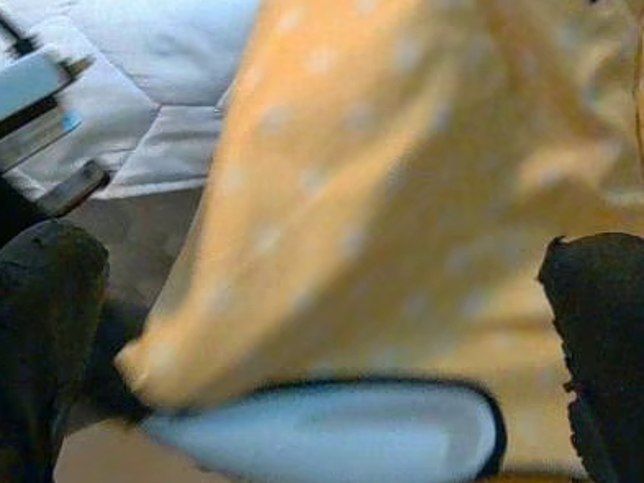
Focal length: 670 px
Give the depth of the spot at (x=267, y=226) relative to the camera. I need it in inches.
9.2
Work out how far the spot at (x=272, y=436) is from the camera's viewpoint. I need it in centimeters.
24.6
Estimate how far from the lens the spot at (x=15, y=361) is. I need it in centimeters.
7.3
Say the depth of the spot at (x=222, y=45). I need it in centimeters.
38.5
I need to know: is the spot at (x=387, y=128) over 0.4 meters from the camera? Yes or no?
no
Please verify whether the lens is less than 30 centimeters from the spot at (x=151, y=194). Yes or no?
no
